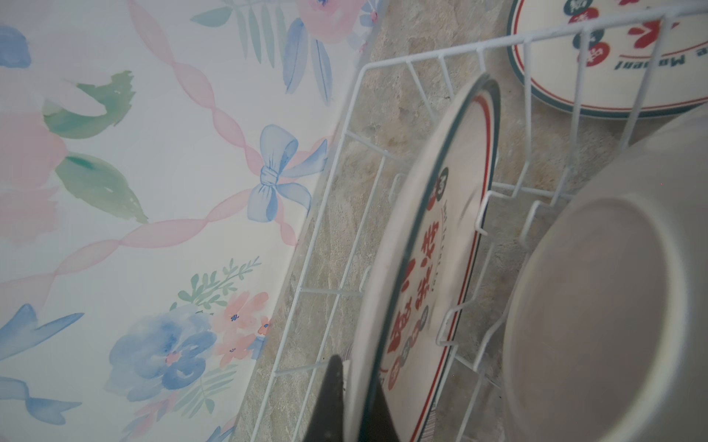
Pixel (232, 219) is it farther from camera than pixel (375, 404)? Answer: Yes.
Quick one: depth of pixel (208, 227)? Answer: Pixel (208, 227) sits about 35.9 centimetres away.
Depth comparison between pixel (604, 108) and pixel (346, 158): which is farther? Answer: Pixel (346, 158) sits farther back.
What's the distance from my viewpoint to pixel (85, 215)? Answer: Maybe 27.3 centimetres.
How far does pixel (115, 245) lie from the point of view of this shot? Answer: I'd estimate 29.8 centimetres.
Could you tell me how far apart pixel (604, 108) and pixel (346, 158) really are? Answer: Around 27.9 centimetres, point to point.
